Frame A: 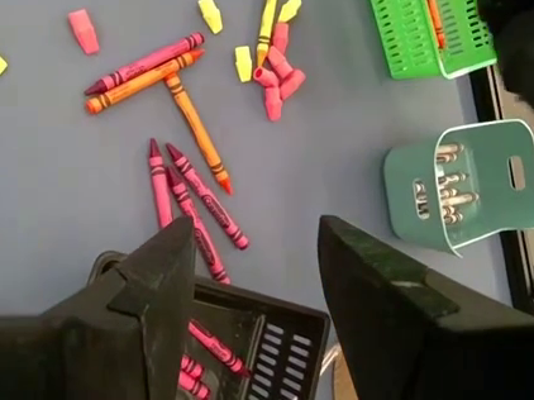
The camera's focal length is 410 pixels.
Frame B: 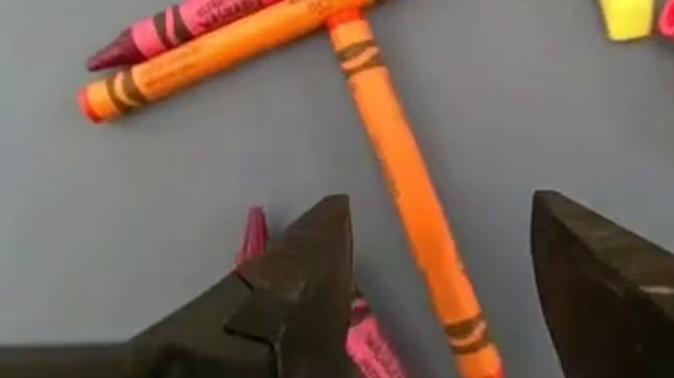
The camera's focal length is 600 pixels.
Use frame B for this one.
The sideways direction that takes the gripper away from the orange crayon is right.
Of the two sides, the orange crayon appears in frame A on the left.
